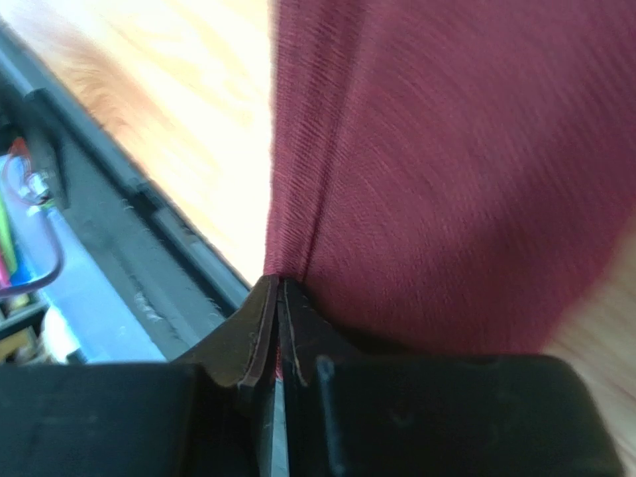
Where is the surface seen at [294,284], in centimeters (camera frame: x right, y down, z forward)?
(-0.8, 1.4, 13.4)

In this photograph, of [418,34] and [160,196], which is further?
[160,196]

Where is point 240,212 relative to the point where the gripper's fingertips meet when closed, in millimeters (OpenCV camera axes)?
(-17, -27, 17)

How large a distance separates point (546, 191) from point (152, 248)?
0.711 feet

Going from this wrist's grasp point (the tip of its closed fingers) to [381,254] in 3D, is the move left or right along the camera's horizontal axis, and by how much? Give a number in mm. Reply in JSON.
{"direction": "right", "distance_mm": 30}

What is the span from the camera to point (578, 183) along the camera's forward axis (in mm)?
81

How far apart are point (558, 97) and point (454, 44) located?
0.022 m

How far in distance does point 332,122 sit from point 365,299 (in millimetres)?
50

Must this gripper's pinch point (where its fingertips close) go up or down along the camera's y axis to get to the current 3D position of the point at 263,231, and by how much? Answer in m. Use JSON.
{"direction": "up", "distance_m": 0.019}

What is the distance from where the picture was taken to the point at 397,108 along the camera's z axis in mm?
98

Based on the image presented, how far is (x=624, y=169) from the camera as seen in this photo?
0.075 meters

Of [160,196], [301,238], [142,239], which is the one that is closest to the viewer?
[301,238]

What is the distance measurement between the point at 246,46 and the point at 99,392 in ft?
0.385

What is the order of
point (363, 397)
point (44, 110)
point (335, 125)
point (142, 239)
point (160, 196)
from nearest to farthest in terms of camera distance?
point (363, 397) → point (335, 125) → point (160, 196) → point (142, 239) → point (44, 110)

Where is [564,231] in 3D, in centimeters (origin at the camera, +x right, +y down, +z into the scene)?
(4.7, -0.1, 8.6)

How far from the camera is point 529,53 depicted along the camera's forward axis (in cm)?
7.8

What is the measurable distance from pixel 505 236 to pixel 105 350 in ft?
1.540

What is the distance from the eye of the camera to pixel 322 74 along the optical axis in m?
0.108

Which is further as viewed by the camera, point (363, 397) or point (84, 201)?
point (84, 201)

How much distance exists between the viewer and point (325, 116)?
0.112 meters

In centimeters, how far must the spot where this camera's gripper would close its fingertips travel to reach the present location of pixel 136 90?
11.3

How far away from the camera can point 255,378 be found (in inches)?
2.62

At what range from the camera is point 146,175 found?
0.217m

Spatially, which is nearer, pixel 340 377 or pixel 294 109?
pixel 340 377

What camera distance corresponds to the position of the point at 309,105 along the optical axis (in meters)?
0.114

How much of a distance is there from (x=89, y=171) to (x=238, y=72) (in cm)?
18.7

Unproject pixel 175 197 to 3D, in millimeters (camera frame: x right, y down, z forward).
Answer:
(-69, -20, 201)
